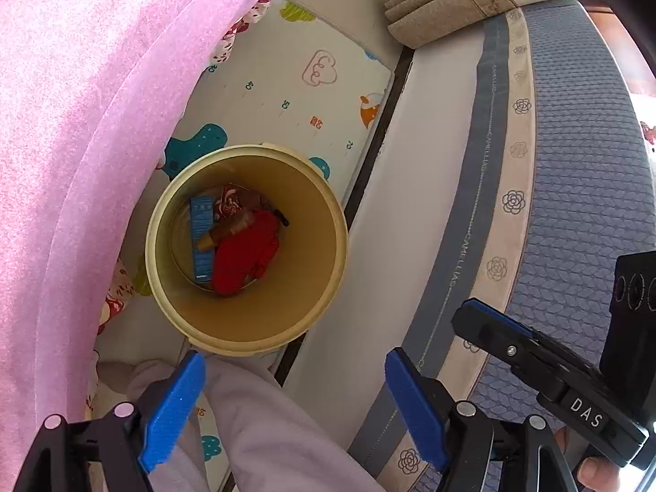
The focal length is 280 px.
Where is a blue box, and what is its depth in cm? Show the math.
Location: (202, 206)
Opposite edges: (201, 196), (202, 283)
Span in pixels = √((202 - 201)² + (283 - 196)²) = 87 px
Physical span ≈ 17.4 cm
Distance = focal length × physical span / span in pixels = 280 × 17.4 / 87 = 56.0 cm
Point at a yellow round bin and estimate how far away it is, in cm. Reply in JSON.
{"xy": [277, 308], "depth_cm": 48.9}
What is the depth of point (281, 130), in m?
0.592
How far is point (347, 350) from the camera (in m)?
0.558
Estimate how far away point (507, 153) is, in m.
0.299
